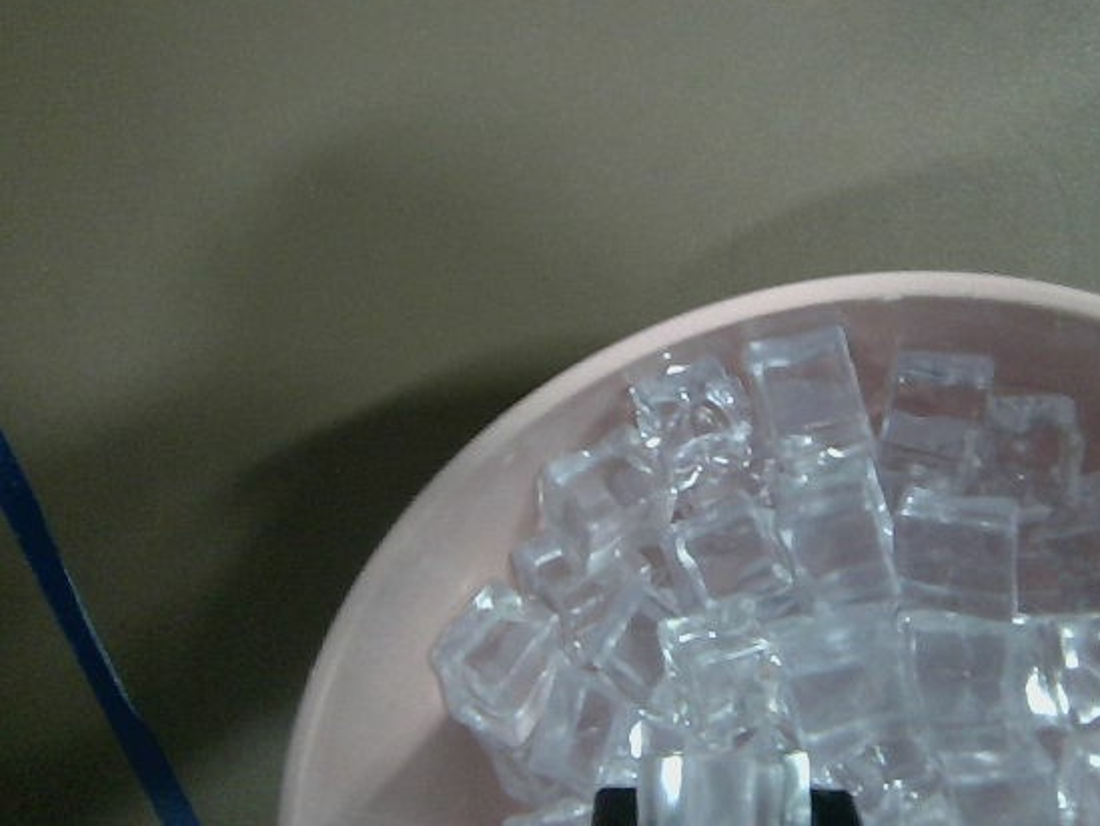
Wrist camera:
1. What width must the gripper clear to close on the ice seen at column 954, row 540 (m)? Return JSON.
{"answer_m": 0.024}
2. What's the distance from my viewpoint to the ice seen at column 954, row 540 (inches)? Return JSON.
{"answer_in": 7.5}
